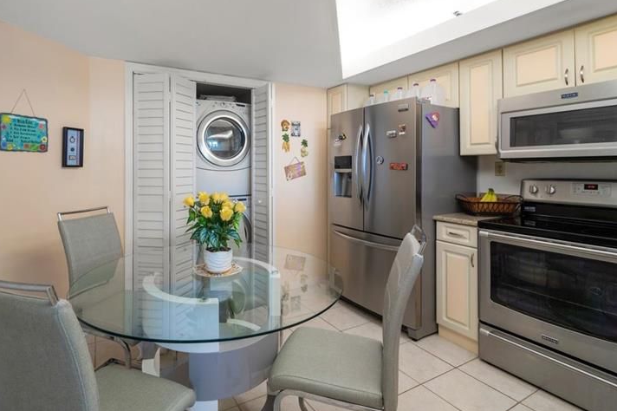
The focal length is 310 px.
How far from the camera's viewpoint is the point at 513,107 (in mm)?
2299

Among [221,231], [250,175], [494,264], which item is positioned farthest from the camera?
[250,175]

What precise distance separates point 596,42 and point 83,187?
135 inches

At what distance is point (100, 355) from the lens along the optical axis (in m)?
1.97

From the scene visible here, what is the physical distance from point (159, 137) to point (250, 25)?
1.17 metres

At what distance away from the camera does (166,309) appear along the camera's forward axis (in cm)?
124

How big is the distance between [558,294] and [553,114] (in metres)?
1.07

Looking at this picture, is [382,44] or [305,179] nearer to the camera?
[382,44]

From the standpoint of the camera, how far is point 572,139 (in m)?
2.13

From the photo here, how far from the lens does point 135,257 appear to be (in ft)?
6.07

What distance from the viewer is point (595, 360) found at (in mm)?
1917

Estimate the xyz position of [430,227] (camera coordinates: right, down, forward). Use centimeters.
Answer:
(87, 14, 256)

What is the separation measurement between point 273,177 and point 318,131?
0.78 metres

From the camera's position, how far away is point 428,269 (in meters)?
2.60

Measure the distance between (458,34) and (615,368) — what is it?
1.99m

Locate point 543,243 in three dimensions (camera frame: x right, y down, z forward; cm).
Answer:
(129, 19, 205)

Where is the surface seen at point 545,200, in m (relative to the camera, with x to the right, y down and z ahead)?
(1.55, -0.06, 2.41)

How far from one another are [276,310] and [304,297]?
19 cm

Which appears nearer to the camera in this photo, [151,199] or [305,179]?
[151,199]

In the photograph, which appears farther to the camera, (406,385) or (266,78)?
(266,78)

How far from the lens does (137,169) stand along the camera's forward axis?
232cm

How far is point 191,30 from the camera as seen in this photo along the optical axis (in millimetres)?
1763

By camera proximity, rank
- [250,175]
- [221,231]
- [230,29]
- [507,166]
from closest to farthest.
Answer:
[221,231] → [230,29] → [507,166] → [250,175]
